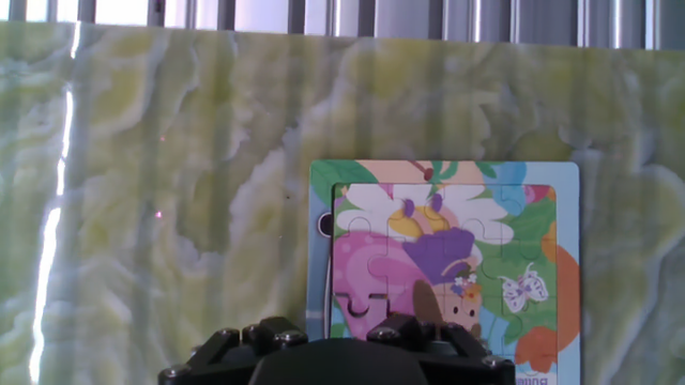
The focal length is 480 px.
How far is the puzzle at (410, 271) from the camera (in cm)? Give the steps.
Actual span ≈ 13.8 cm
Edge pixels: (309, 270), (564, 273)
Span in pixels = √((564 - 309)² + (273 - 270)²) = 255 px
Distance from the camera = focal length × actual span / span in pixels = 480 × 13.8 / 255 = 26.0 cm
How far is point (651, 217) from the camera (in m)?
0.268
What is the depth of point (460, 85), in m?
0.272
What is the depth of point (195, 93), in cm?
27.1
